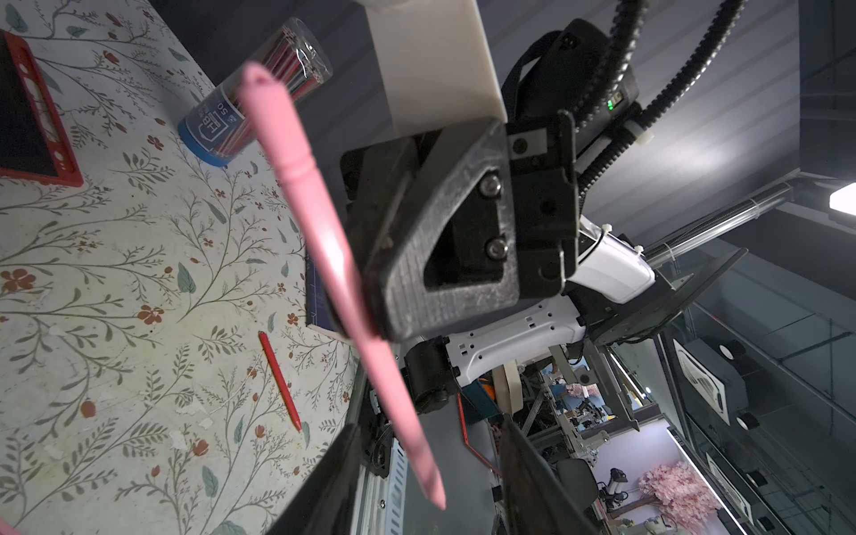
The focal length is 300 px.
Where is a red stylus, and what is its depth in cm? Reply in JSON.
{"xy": [263, 337], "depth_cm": 35.0}
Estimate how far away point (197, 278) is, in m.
0.315
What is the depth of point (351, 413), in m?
0.430
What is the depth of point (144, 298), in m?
0.263
